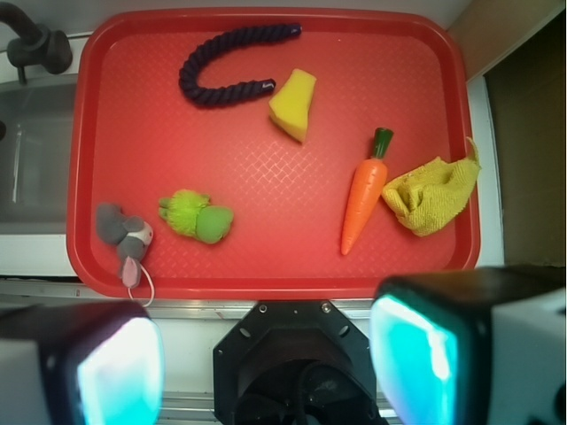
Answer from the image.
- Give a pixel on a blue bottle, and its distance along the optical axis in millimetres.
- I can't answer that: there isn't a blue bottle in the photo.
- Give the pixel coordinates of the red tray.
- <266, 279>
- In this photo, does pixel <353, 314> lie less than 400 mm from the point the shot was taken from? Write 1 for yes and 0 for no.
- 1
